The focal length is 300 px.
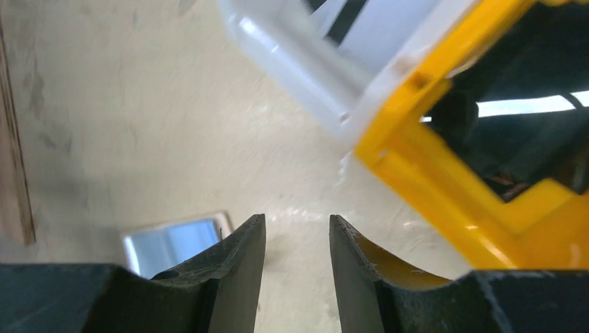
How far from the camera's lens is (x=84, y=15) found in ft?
0.993

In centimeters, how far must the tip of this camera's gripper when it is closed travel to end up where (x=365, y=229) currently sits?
9.8

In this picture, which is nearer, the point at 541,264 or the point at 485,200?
the point at 541,264

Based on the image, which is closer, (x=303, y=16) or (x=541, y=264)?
(x=541, y=264)

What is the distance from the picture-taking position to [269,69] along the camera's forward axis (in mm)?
194

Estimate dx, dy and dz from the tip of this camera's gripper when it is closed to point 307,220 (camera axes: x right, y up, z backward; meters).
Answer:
(0.008, -0.015, -0.100)

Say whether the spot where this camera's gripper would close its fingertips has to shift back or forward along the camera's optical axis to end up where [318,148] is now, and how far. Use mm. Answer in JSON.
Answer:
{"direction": "forward", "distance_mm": 83}

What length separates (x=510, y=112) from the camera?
0.169 m

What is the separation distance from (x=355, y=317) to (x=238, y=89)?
210 mm

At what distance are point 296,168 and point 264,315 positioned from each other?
152mm

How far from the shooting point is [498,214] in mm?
183

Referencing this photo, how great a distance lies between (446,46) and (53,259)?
0.547 metres

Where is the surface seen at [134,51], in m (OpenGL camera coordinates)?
(-0.159, 0.114, -0.286)

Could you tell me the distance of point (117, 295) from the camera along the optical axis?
34 millimetres

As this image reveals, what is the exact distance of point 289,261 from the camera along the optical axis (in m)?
0.264

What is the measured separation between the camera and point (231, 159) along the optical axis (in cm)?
26.6

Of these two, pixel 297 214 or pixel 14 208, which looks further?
pixel 14 208

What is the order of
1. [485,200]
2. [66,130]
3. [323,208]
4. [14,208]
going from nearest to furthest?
1. [485,200]
2. [323,208]
3. [66,130]
4. [14,208]

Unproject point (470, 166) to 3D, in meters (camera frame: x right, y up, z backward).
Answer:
(0.104, 0.003, -0.183)

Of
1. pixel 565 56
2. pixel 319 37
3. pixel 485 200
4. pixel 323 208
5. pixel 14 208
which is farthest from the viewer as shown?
pixel 14 208

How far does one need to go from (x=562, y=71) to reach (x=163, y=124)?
30.1 centimetres

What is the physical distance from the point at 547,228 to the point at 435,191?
0.072 meters

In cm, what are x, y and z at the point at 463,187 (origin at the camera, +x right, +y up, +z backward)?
(10.3, -1.1, -18.9)

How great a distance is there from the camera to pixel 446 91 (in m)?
0.178

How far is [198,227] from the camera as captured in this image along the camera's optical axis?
0.294 m

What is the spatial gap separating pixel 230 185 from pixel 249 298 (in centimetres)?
18.1

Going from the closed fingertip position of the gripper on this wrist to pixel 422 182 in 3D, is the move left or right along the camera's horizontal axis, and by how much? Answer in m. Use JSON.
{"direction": "right", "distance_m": 0.068}
